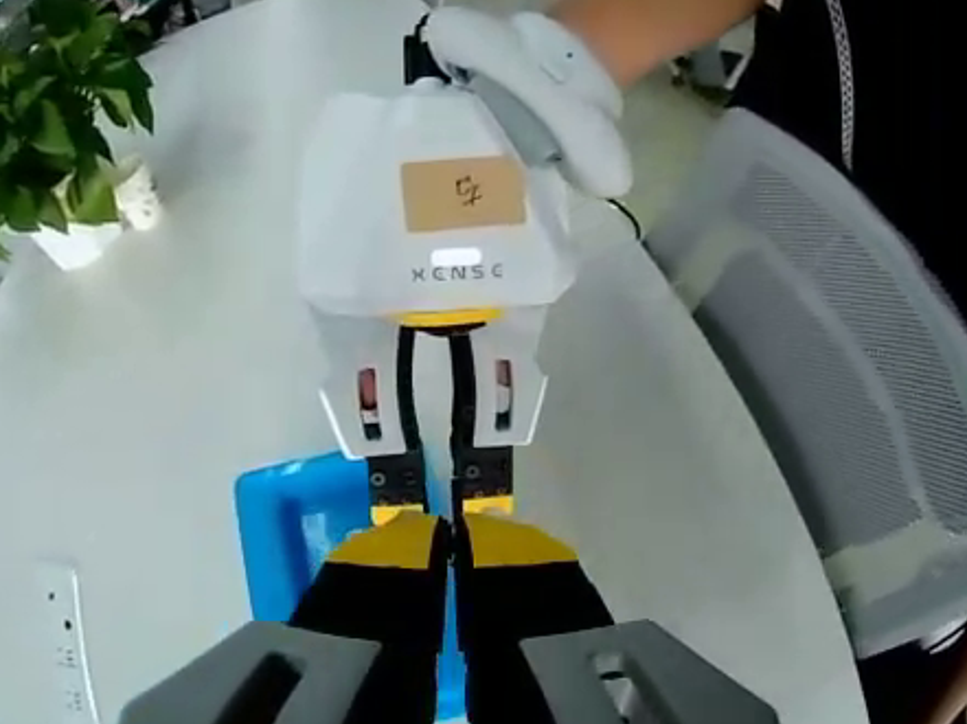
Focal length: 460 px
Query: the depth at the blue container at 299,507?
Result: 28.7 cm.
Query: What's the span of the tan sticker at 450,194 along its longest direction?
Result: 2.5 cm.
